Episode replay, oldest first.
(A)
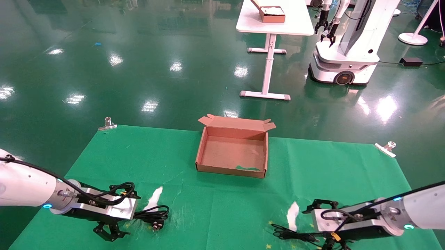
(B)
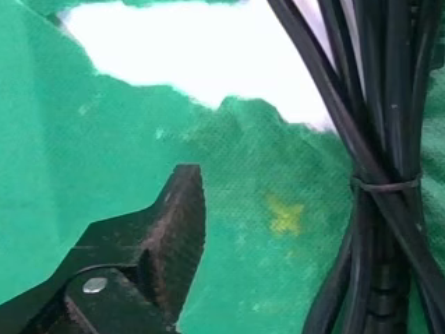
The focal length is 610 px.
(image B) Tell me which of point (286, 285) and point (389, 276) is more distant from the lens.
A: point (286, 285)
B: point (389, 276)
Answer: A
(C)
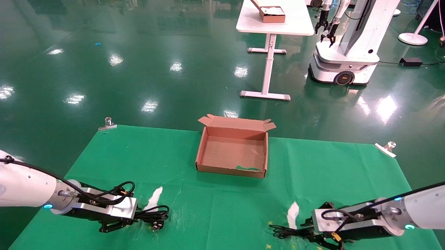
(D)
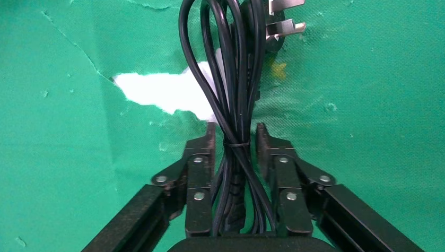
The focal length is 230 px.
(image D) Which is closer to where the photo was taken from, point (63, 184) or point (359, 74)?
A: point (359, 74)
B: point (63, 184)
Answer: A
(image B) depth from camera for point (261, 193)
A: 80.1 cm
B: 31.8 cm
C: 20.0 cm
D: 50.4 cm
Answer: C
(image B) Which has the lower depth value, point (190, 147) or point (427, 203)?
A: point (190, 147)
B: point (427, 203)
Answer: B
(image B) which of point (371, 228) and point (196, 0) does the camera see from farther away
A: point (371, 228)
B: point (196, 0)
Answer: B
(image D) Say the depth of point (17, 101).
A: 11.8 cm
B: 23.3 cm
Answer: B
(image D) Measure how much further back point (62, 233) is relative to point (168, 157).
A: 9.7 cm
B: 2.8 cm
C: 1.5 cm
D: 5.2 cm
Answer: D
